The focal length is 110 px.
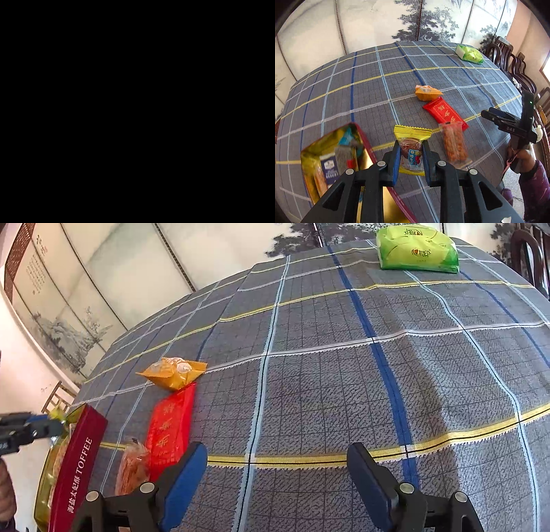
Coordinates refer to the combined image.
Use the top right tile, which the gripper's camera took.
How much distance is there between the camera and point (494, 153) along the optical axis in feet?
0.674

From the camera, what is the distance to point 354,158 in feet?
0.530

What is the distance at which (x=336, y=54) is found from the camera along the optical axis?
0.465 metres

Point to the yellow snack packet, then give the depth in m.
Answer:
(411, 149), 0.109 m

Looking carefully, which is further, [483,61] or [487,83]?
[483,61]

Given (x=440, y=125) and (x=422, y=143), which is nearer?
(x=422, y=143)

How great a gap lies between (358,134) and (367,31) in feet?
2.048

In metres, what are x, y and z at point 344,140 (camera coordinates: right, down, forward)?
(-0.130, 0.046, 0.172)

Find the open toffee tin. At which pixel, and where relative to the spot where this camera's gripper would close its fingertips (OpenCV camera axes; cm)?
[361,135], offset (-8.6, -0.3, 3.2)

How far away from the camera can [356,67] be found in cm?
33.7

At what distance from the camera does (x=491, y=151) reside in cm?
20.8

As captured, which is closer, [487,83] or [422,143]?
[422,143]

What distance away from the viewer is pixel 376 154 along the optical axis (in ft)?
0.640

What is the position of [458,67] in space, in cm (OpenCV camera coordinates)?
(19.5, -20.8, 37.7)

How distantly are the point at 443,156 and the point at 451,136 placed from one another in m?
0.045

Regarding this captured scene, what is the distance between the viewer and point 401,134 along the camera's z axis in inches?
4.64

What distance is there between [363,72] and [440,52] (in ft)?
1.209

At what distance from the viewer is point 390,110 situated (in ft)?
0.818

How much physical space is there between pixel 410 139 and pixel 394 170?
1.84 inches
